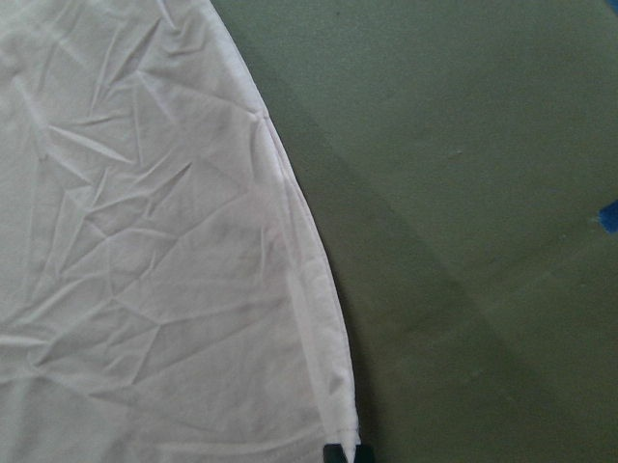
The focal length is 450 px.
Input: The spot at pixel column 176, row 370 is how far from the camera? [cm] Round it. Answer in a sentence.
Output: The spot at pixel column 176, row 370 sits about 21 centimeters away.
Input: farther from camera: the spot at pixel column 471, row 283 than the spot at pixel column 157, row 74?
Output: no
Input: Estimate the camera's range to the spot at pixel column 425, row 109. [cm] Round it. Answer in a sentence.
Output: I'd estimate 19 centimeters.
Input: What is the direct line distance between the spot at pixel column 123, row 211 and the spot at pixel column 425, row 109? [cm] Round it. Answer in a sentence.
Output: It's about 15 centimeters.
